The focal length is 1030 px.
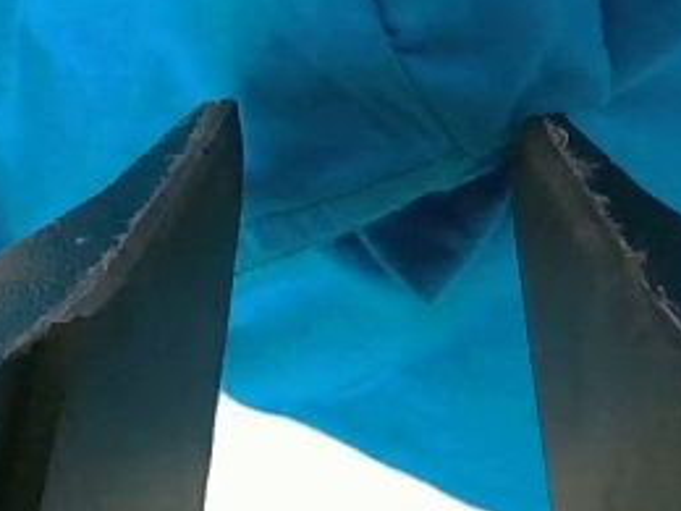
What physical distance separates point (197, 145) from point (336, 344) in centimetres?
9.1

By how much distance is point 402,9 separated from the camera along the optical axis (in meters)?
0.14

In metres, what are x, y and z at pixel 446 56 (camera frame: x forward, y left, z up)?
(0.142, -0.015, 0.028)

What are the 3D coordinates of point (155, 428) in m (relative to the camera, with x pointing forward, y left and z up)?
(0.105, 0.018, -0.017)

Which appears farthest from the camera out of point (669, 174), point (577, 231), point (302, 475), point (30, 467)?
point (302, 475)

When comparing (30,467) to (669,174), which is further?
(669,174)

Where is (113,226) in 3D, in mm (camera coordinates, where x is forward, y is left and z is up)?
(104, 23, 3)

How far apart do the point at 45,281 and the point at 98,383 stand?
12mm

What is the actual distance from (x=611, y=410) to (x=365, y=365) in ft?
0.39

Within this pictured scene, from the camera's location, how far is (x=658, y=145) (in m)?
0.16

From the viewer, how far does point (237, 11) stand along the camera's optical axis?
15.6 centimetres

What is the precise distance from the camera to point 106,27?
17.7 cm

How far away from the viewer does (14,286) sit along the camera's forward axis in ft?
0.29

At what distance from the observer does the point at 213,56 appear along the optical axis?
0.16 m

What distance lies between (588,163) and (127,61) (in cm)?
9.0

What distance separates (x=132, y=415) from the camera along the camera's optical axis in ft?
0.32

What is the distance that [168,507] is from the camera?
0.366 feet

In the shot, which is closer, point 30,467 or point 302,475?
point 30,467

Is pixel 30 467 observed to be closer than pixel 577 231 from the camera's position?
Yes

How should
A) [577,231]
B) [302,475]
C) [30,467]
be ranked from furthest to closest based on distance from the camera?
[302,475], [577,231], [30,467]

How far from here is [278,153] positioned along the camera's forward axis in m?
0.16

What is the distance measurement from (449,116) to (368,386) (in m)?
0.09

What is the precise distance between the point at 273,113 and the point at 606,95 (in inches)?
2.00
